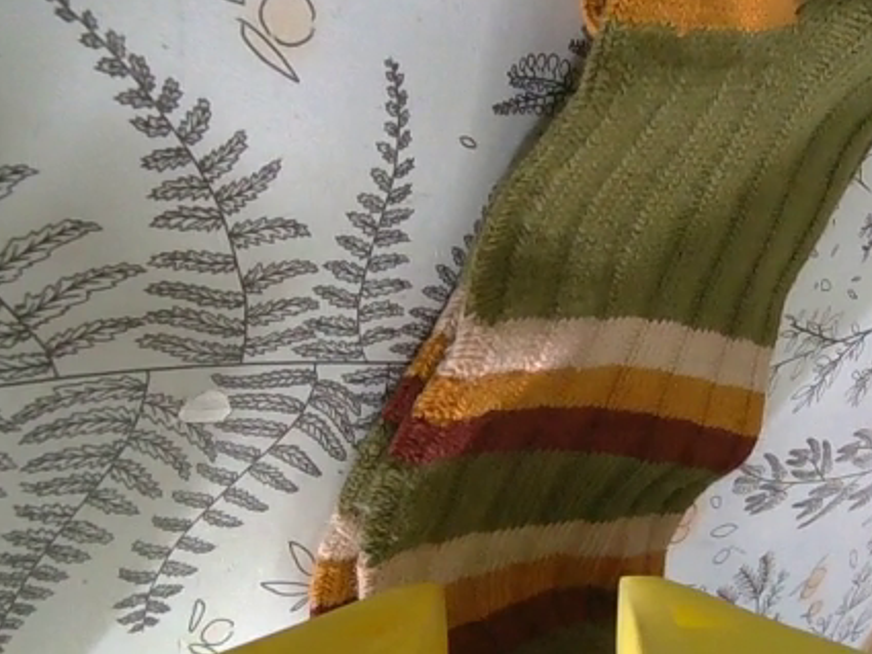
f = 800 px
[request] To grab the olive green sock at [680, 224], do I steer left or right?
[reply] Right
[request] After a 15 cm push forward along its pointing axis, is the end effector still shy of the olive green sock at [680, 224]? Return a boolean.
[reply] False
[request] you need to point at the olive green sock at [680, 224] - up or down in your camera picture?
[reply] Up
